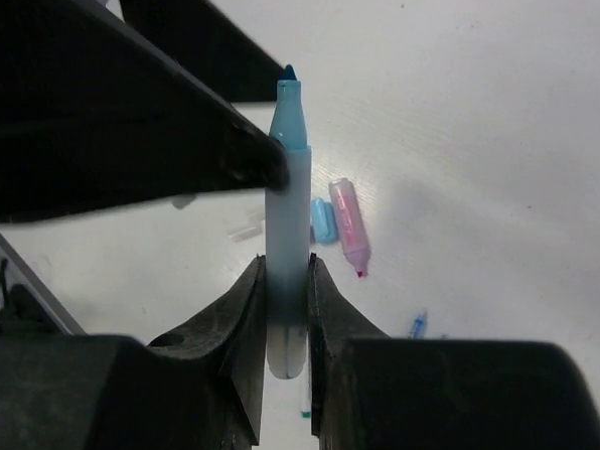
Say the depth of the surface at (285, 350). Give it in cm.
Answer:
13.5 centimetres.
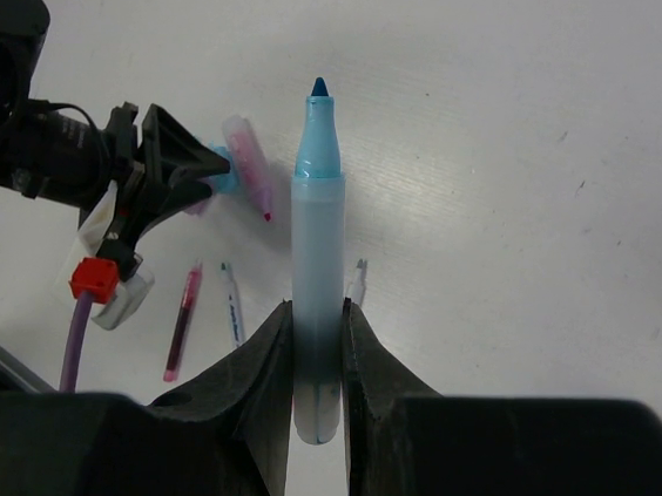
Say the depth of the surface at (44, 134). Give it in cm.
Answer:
28.5 centimetres.
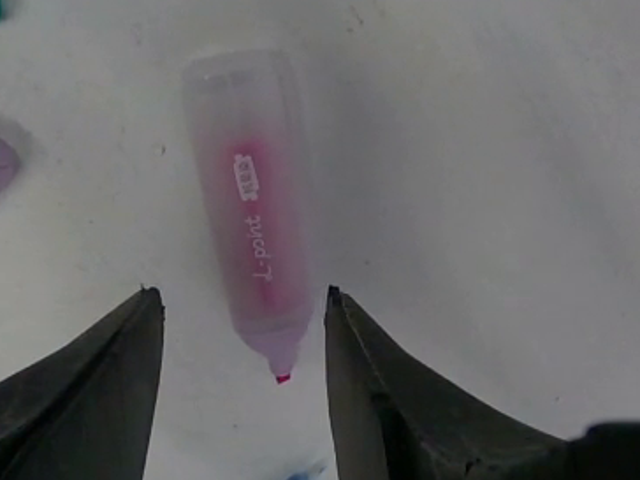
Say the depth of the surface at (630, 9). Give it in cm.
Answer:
18.2 centimetres.
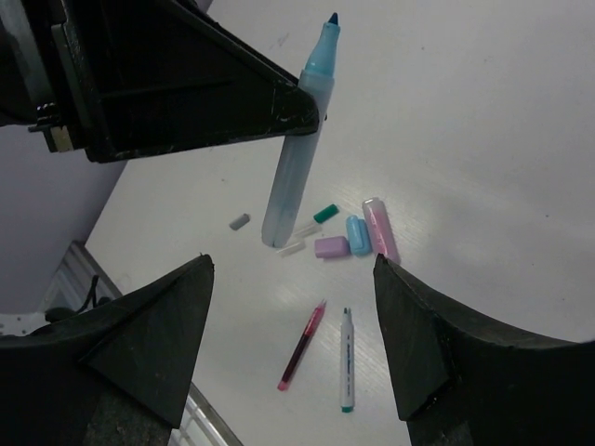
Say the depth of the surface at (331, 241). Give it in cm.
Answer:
44.8 centimetres.
